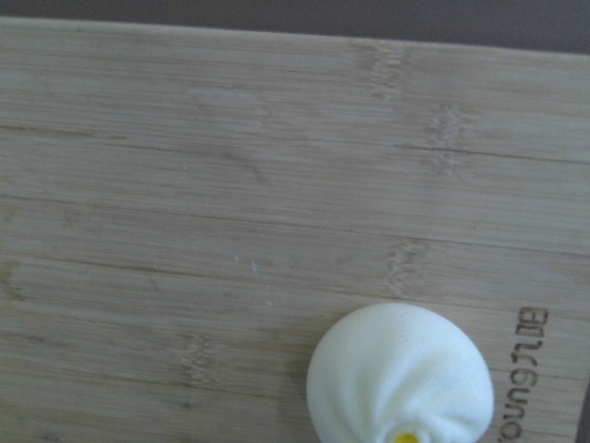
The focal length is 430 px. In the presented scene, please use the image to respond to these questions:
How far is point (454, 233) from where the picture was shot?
154 millimetres

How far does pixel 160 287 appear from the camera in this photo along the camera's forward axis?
0.165 metres

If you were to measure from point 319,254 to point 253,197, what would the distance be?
32 millimetres

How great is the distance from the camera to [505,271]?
154 millimetres

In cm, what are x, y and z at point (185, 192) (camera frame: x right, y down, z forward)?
(-4.1, -1.2, 15.9)

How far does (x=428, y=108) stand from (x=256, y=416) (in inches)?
5.28

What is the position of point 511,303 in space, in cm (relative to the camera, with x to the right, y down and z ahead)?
(7.8, 2.9, 15.6)

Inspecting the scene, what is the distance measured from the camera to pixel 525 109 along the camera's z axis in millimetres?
145

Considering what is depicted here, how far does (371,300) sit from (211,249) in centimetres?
6.3

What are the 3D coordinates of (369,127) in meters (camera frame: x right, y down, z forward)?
(0.026, -0.034, 0.150)

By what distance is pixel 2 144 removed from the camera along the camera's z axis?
0.158 meters

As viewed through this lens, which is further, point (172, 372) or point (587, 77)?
point (172, 372)

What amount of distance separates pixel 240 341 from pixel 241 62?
10.4 cm

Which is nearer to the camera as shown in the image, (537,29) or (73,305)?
(537,29)

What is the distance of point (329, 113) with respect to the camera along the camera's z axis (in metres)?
0.150

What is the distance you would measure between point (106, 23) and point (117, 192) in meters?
0.059

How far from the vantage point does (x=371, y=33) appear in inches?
5.85

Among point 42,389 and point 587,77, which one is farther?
point 42,389

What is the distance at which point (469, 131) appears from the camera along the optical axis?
0.148m

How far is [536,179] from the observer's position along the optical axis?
148 millimetres
